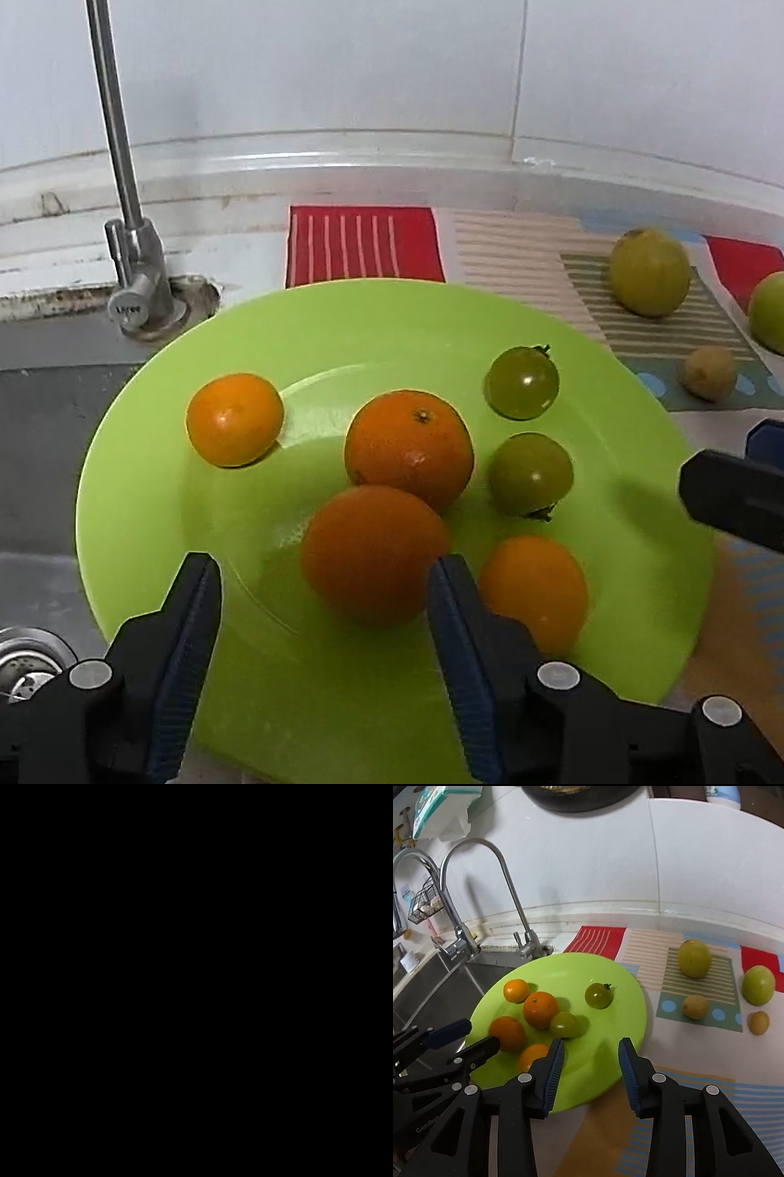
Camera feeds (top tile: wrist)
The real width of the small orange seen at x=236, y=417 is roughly 3.4 centimetres.
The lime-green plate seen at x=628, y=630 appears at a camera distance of 14.4 centimetres.
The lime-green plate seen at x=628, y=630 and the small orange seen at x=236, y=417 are 14.1 centimetres apart.
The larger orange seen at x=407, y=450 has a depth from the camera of 16.8 centimetres.
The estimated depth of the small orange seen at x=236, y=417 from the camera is 18.6 centimetres.
